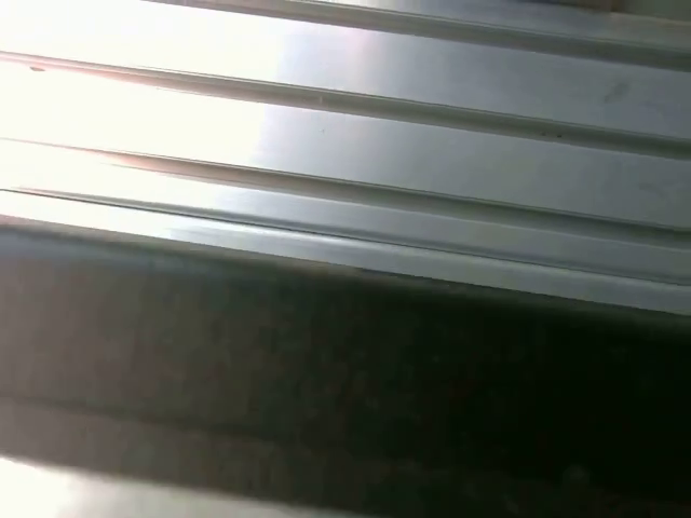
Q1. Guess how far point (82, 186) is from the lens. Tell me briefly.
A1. Approximately 0.198 m.

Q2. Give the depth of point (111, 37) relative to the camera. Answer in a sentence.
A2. The depth is 0.197 m.

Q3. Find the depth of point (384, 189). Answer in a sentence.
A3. It's about 0.195 m away.

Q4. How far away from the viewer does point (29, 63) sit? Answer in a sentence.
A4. Its depth is about 0.198 m.

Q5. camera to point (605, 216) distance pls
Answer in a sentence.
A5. The camera is 0.191 m from point (605, 216).

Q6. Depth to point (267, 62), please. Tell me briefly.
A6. Looks like 0.196 m.

